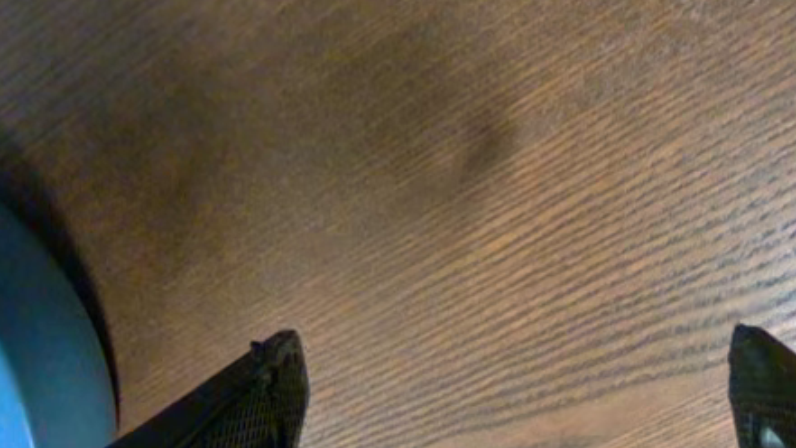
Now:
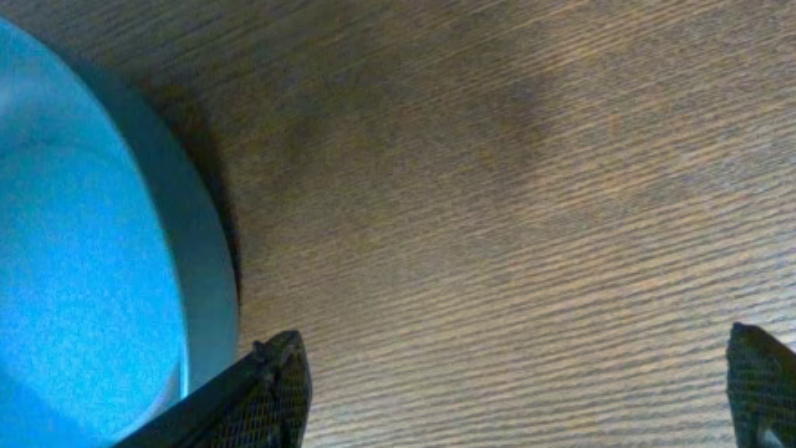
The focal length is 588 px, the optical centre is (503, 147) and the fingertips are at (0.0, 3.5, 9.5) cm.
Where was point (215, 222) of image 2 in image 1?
[77, 308]
